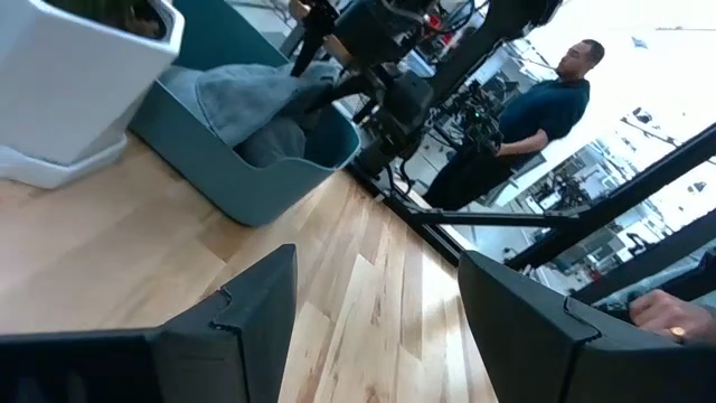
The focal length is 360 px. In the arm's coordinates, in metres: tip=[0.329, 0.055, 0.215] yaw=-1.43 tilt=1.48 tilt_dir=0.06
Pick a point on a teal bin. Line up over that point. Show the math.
Teal bin: pixel (269, 184)
Spot straight below the gripper: below the image
Offset right in the image ≈ -0.026 m
Offset up in the image ≈ 0.245 m
Image right, in the arm's axes = (cos(yaw), sin(yaw)) = (cos(-1.43), sin(-1.43)) = (0.140, -0.990)
Image up, in the arm's axes = (-sin(yaw), cos(yaw)) = (0.990, 0.140)
Move = offset right × image right + offset up × image up = -0.026 × (0.140, -0.990) + 0.245 × (0.990, 0.140) = (0.239, 0.060) m
Target = tip + move = (0.329, 0.055) + (0.239, 0.060) = (0.568, 0.115) m
Distance to move = √(0.239² + 0.060²) = 0.246 m
Lined up already (within 0.02 m)? 0.246 ≥ 0.02, so no
